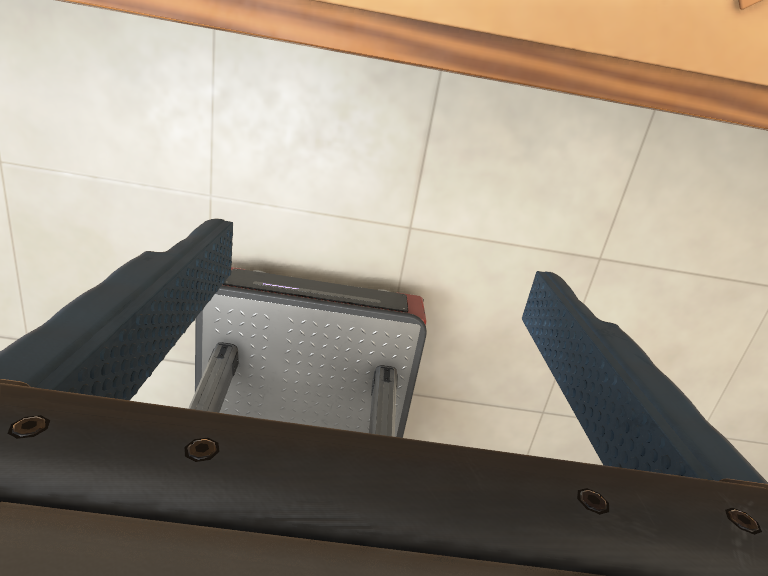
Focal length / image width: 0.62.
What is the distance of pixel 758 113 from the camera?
39.2cm

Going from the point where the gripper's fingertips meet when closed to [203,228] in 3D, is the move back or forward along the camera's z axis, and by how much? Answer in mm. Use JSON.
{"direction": "back", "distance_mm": 24}

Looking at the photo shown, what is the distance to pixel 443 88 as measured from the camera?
3.569ft

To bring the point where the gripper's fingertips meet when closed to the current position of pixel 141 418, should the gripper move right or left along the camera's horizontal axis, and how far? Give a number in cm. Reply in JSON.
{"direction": "left", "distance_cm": 3.6}

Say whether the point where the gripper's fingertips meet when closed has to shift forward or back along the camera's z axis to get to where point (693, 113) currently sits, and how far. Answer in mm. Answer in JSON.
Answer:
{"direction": "forward", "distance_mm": 185}

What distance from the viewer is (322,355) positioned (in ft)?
3.772

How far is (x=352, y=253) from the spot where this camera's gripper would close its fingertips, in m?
1.046

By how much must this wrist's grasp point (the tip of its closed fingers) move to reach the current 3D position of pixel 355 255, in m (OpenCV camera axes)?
(-0.074, -0.077, 1.042)

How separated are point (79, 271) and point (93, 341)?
1379mm

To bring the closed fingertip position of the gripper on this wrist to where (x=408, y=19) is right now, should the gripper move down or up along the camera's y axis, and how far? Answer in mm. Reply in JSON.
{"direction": "up", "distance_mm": 197}

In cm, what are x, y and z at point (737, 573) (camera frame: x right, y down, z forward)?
(4.8, 3.9, 6.5)

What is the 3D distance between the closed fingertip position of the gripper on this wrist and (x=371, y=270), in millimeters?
1060

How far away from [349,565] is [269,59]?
117.0cm

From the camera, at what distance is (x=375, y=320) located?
3.648 ft

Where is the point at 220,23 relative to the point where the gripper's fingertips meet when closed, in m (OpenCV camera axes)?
(-0.124, -0.195, 0.160)

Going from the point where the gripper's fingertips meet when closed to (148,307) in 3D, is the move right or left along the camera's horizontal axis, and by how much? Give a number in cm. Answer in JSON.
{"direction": "left", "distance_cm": 6.3}

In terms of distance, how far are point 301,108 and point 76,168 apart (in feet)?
1.865

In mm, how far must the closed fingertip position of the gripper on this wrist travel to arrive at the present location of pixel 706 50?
340

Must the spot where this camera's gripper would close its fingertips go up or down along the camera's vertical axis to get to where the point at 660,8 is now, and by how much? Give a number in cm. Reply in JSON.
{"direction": "up", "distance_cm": 19.9}

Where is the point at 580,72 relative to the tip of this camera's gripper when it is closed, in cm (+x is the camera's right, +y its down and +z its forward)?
(15.5, -16.3, 17.2)
